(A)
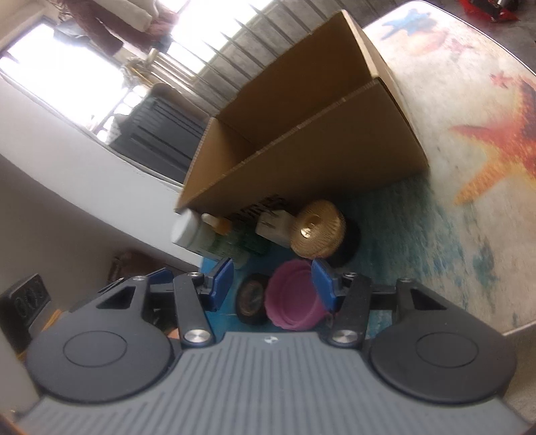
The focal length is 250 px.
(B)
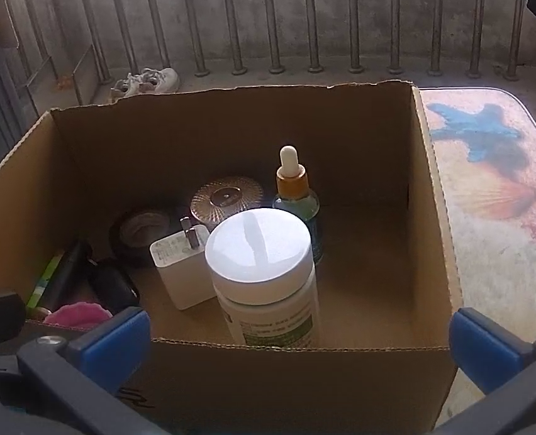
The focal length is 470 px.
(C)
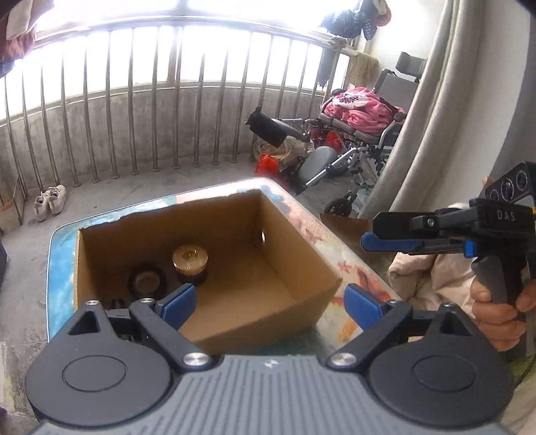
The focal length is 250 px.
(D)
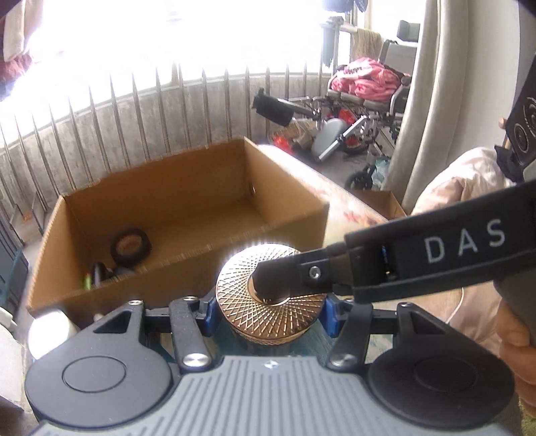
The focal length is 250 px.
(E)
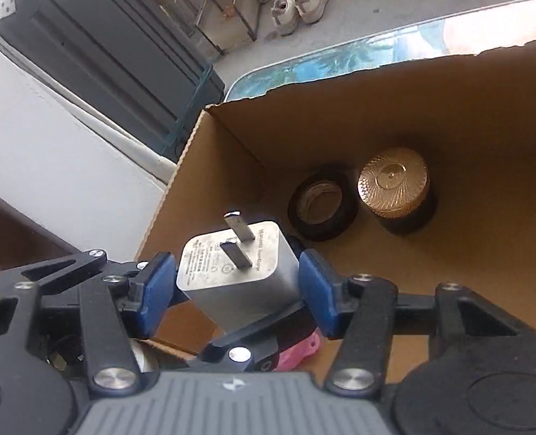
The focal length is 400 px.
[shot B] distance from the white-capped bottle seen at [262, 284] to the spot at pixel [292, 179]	11.5 cm
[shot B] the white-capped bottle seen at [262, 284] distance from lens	21.5 cm
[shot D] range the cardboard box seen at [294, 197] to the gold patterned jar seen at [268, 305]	19.4 cm
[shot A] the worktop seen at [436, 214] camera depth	18.6 cm
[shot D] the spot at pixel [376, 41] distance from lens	152.6 cm
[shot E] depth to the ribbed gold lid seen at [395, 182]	30.2 cm
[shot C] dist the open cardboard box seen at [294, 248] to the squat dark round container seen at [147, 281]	23.9 cm
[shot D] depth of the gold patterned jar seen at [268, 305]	11.5 cm
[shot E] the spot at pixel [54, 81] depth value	95.9 cm
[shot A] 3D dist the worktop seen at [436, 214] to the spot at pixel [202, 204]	27.1 cm
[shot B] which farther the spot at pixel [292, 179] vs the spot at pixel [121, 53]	The spot at pixel [121, 53]
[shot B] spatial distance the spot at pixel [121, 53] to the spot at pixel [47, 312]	177.7 cm
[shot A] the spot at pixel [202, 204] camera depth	32.1 cm
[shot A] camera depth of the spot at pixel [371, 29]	41.5 cm
